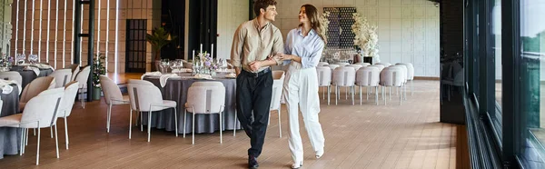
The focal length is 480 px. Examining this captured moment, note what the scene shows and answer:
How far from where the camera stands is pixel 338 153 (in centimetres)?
524

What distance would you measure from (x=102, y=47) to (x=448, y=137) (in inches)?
632

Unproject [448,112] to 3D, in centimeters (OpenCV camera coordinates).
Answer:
(280, 44, 770)

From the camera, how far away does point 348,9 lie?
20125mm

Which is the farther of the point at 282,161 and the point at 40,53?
the point at 40,53

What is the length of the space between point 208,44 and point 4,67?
7.97m

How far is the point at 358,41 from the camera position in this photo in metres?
14.7

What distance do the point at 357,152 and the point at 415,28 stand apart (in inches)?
627

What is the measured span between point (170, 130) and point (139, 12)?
14.0 meters

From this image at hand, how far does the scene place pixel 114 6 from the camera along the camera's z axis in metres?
19.5

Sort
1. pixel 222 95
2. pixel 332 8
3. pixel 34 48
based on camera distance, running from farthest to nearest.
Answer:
pixel 332 8 → pixel 34 48 → pixel 222 95

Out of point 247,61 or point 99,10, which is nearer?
point 247,61

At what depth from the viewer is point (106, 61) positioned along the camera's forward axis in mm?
19359

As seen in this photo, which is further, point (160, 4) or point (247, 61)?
point (160, 4)

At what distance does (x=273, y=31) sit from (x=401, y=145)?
231 centimetres

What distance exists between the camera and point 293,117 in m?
4.48

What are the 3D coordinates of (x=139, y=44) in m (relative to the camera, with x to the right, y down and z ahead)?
(-5.78, -1.75, 21.00)

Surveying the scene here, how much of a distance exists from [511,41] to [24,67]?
8.64 m

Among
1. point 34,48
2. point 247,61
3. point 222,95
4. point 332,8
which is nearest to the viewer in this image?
point 247,61

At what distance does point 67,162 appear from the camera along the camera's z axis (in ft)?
15.2

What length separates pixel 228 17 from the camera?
17.2 m

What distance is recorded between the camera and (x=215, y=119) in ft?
21.0

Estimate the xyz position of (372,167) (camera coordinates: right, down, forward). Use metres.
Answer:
(0.95, 0.78, 4.57)
